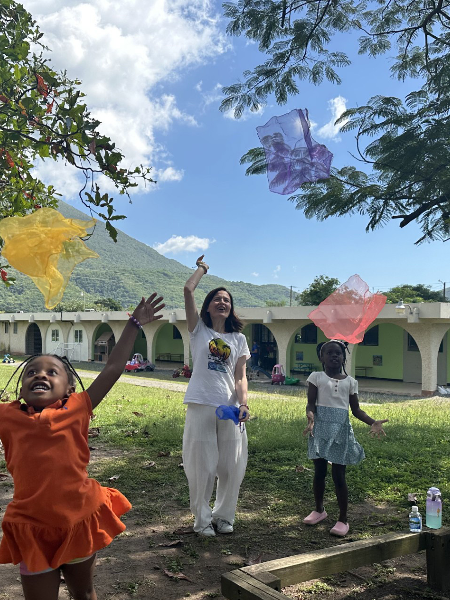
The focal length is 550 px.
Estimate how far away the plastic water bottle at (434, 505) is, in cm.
430.9
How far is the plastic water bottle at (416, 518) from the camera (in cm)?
428.9
